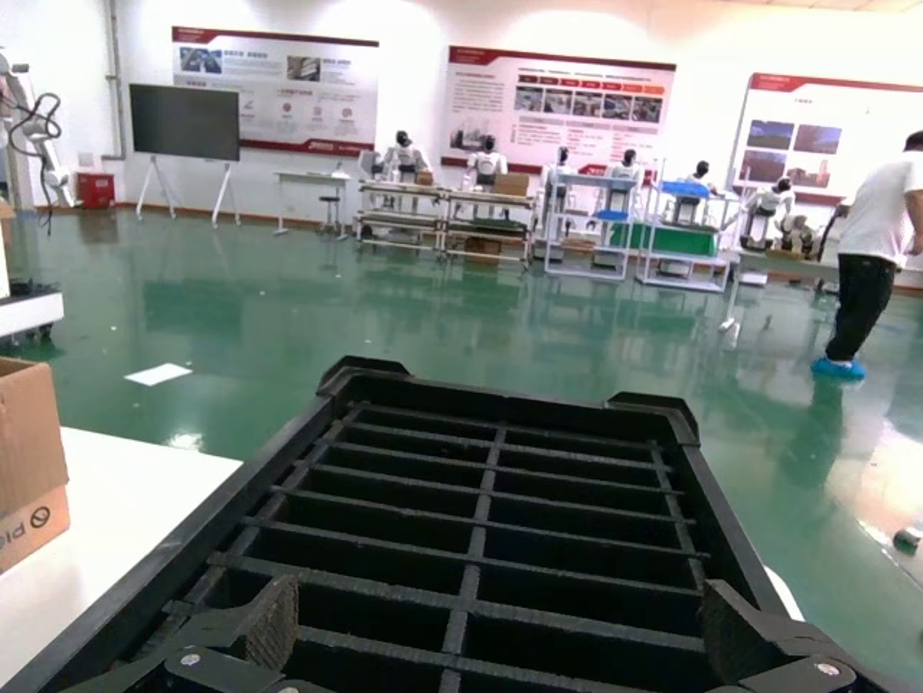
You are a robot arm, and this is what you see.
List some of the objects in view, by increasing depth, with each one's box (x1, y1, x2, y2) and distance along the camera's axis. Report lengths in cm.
metal workbench: [4, 358, 910, 693]; 38.4 cm
brown cardboard box: [0, 358, 69, 573]; 48.0 cm
white paper sheet: [125, 364, 192, 387]; 264.6 cm
wall poster: [733, 74, 923, 204]; 542.6 cm
metal workbench: [636, 182, 740, 293]; 550.4 cm
brown cardboard box: [493, 173, 529, 196]; 576.9 cm
metal workbench: [443, 191, 535, 266]; 593.7 cm
wall poster: [443, 46, 676, 173]; 595.1 cm
metal workbench: [544, 175, 637, 282]; 595.8 cm
brown cardboard box: [464, 237, 502, 266]; 605.2 cm
metal workbench: [355, 180, 449, 253]; 608.2 cm
black display screen: [130, 84, 239, 162]; 614.9 cm
wall poster: [173, 27, 378, 156]; 622.0 cm
red box: [76, 173, 114, 209]; 628.8 cm

